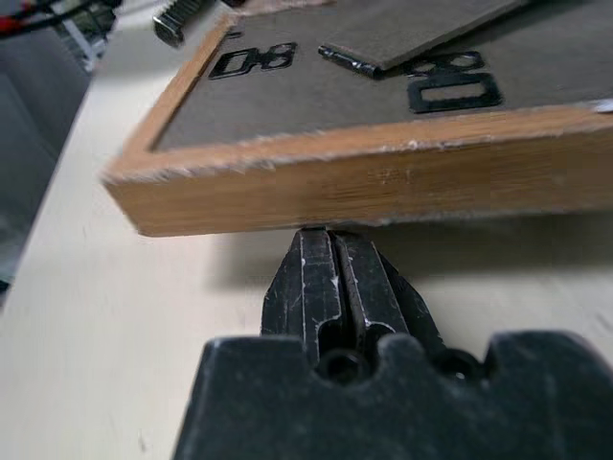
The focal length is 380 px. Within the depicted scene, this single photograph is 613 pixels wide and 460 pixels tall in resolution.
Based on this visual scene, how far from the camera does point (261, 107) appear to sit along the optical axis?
11.4cm

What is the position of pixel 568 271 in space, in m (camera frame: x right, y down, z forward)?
(0.068, 0.011, 0.095)

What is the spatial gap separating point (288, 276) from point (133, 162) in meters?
0.054

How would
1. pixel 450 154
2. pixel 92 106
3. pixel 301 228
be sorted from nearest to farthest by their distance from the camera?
pixel 450 154 → pixel 301 228 → pixel 92 106

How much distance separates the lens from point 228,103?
4.77 inches

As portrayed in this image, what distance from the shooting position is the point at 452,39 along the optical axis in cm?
11.8

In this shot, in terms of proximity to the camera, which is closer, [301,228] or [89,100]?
[301,228]

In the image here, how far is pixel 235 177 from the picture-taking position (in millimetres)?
93

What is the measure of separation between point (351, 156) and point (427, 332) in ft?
0.130

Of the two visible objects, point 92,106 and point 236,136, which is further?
point 92,106

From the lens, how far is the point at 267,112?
11.1 cm

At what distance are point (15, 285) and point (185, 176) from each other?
102 mm

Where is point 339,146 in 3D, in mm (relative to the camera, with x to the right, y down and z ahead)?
(9, -19, 86)

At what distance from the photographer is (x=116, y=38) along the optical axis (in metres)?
0.292

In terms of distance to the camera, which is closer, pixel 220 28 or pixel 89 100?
pixel 220 28

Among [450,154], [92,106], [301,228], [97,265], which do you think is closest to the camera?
[450,154]

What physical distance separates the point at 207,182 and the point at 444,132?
5.7 centimetres

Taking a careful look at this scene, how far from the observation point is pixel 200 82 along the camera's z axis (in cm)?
13.9

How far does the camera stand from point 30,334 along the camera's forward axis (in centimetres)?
12.8

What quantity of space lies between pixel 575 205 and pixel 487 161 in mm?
31

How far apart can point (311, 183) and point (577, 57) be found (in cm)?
7.6

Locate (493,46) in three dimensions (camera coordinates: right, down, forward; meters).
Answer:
(0.057, -0.054, 0.111)

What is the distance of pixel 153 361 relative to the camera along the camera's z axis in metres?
0.111
